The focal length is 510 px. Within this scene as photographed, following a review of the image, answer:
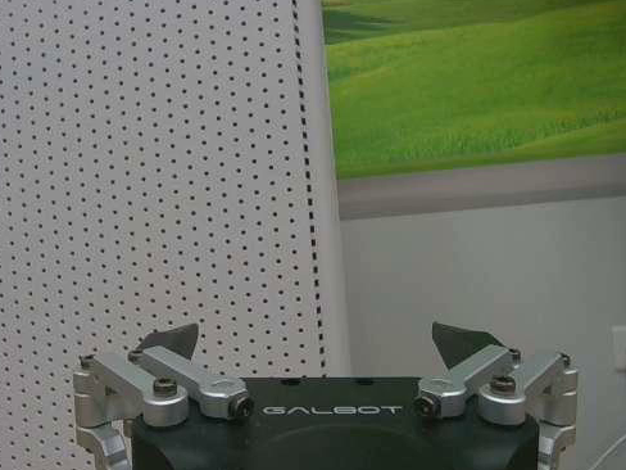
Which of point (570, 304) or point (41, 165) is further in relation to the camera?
point (570, 304)

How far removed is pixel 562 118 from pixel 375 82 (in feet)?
1.25

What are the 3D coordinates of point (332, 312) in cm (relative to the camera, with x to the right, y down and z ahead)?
(2.1, 8.2, 53.6)

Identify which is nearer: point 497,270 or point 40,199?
point 40,199

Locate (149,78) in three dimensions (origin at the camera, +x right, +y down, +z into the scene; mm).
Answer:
(-174, -165, 522)

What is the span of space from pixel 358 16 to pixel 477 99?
30.0 cm

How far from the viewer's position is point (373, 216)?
105.5cm

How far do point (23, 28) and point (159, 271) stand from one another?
30.5 centimetres

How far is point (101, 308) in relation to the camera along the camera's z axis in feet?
1.74

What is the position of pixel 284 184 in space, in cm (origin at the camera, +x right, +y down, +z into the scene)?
(-3.0, -5.2, 52.0)

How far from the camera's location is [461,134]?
3.399ft

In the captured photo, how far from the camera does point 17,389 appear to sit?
0.54 meters

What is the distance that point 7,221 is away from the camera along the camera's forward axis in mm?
534

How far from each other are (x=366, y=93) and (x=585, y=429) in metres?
0.81

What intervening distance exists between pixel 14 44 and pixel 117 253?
10.11 inches

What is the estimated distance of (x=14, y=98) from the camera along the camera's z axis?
1.735 ft

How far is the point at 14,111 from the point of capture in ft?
1.74

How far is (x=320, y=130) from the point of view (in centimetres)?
53.3

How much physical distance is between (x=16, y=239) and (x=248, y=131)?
11.04 inches

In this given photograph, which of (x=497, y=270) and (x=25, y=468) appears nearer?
(x=25, y=468)

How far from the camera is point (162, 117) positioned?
1.715 feet
